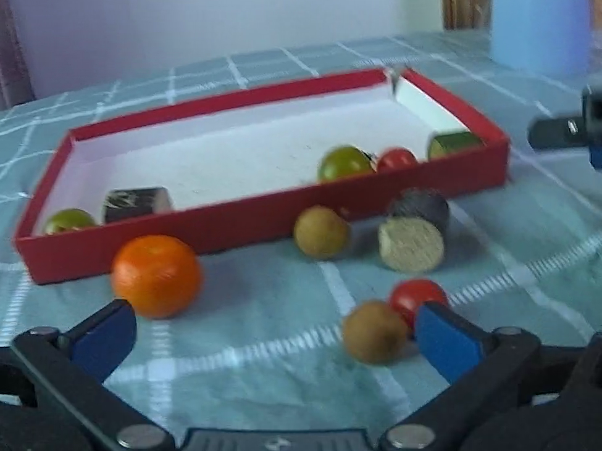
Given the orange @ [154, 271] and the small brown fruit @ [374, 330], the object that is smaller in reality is the small brown fruit.
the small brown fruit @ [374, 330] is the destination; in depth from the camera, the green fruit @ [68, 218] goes closer
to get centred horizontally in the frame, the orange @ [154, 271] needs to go right.
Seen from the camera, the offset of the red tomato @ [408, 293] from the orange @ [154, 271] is 111 mm to the right, 6 mm down and 20 mm back.
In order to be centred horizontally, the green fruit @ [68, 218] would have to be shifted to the right.
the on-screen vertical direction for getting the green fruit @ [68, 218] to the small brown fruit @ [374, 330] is down
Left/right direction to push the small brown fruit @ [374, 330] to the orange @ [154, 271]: left.
